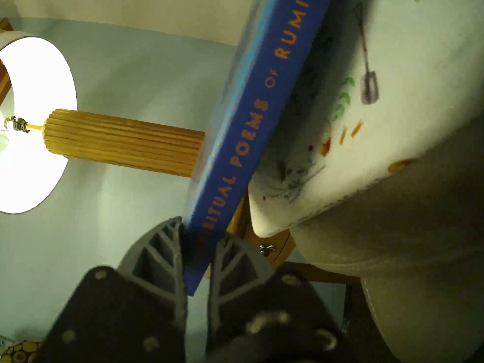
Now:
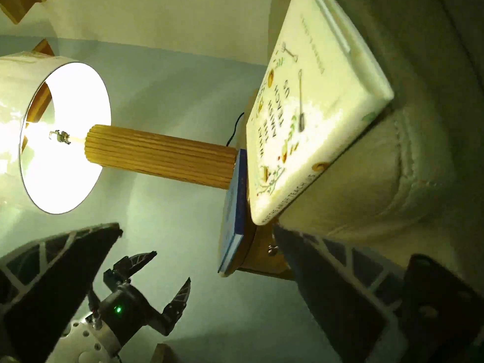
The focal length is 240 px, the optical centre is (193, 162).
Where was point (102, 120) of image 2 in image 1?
[65, 106]
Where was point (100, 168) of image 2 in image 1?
[65, 159]
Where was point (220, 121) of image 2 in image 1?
[198, 106]
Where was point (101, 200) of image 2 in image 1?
[68, 196]
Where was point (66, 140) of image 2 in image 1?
[24, 128]
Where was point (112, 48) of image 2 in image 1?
[79, 26]
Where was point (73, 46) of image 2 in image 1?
[36, 25]
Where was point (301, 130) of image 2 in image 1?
[368, 101]
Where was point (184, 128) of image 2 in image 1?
[159, 113]
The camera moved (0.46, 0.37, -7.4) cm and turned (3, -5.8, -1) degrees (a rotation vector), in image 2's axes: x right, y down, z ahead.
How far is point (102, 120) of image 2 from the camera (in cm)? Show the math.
Same point in image 1: (65, 106)
Lens distortion: too large to triangulate
Depth by eye ≈ 87.0 cm
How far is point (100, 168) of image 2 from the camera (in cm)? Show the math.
Same point in image 1: (65, 159)
Lens distortion: small
With the camera's turn undone = (65, 159) rotated by (-3, 5.8, 1) degrees = (95, 170)
Shift in x = 95 - 100 = -5 px, too small to triangulate
Depth by eye ≈ 90.8 cm
